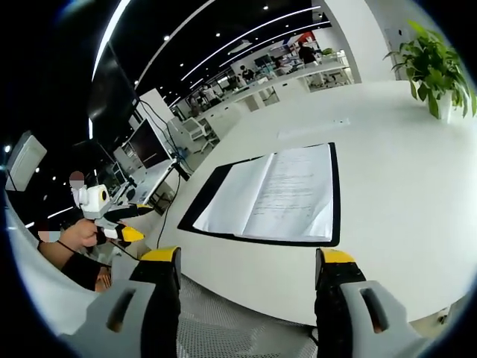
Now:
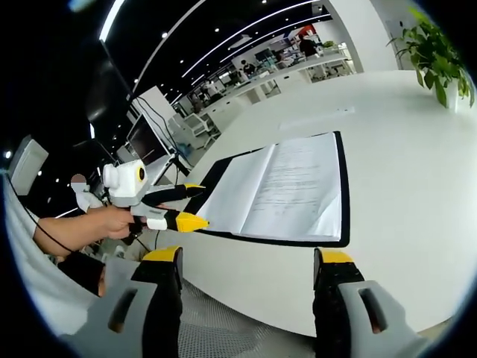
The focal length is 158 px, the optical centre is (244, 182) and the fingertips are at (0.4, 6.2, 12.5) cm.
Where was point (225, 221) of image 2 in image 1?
[227, 224]
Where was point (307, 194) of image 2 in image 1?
[303, 200]
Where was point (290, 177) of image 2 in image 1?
[288, 184]
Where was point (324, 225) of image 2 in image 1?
[318, 228]
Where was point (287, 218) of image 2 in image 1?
[285, 222]
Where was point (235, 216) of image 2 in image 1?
[237, 219]
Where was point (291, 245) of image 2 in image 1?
[288, 244]
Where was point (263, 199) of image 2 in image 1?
[263, 204]
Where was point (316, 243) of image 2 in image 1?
[311, 243]
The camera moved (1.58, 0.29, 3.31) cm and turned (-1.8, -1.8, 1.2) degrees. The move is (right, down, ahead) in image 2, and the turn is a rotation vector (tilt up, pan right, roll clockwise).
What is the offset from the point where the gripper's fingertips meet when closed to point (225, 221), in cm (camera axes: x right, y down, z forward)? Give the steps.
Same point in image 1: (227, 224)
Lens distortion: small
With the camera's turn undone = (227, 224) rotated by (1.8, 1.8, -1.2) degrees = (233, 219)
Shift in x = 233 - 225 = 8 px, too small to triangulate
Estimated depth ~ 35.4 cm
Right of the camera ~ -4.5 cm
Down from the camera ~ 9.1 cm
Offset = (right, down, depth) - fingertips = (-4.5, 9.1, 35.4) - (0.4, 6.2, 12.5) = (-4.9, 2.9, 22.9) cm
If I closed now, would that point be between the fingertips? no
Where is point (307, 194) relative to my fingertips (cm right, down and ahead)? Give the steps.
Same point in image 1: (303, 200)
Lens distortion: small
With the camera's turn undone = (303, 200) rotated by (1.8, 1.8, -1.2) degrees = (309, 194)
Shift in x = 309 - 307 = 2 px, too small to triangulate
Estimated depth ~ 27.9 cm
Right of the camera ~ 11.7 cm
Down from the camera ~ 2.2 cm
Offset = (right, down, depth) - fingertips = (11.7, 2.2, 27.9) - (0.4, 6.2, 12.5) = (11.3, -4.0, 15.4) cm
If I closed now, would that point be between the fingertips? no
